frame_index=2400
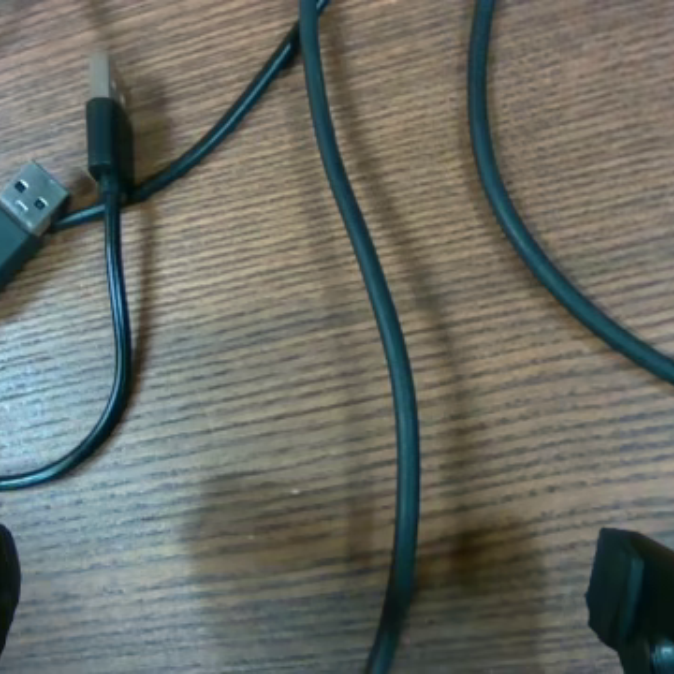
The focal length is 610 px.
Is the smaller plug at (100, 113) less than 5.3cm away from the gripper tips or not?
no
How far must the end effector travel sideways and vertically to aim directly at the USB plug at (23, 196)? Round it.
Approximately 7cm to the left and 4cm up.
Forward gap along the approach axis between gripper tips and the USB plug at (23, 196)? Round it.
About 6cm, forward only.
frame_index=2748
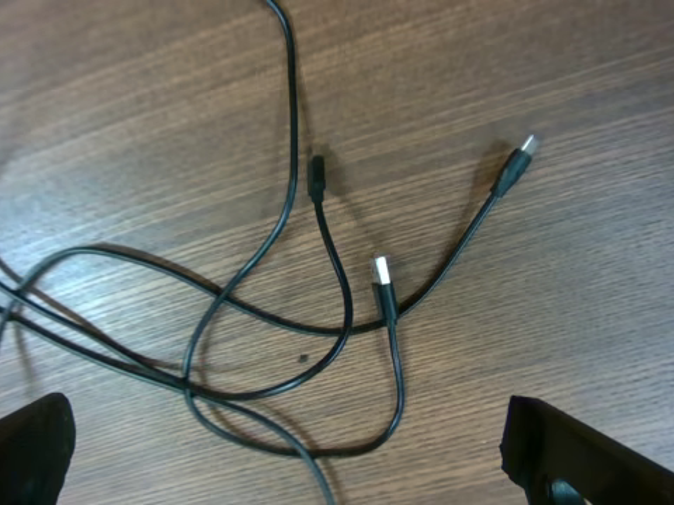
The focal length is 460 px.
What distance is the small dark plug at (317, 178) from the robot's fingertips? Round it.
13cm.
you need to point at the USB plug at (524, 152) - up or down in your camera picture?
Go up.
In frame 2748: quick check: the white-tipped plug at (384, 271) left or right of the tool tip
The white-tipped plug at (384, 271)? right.
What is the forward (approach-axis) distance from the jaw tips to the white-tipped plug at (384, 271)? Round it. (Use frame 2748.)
Approximately 11cm.
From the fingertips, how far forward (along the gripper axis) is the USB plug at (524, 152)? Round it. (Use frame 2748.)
12cm or so.
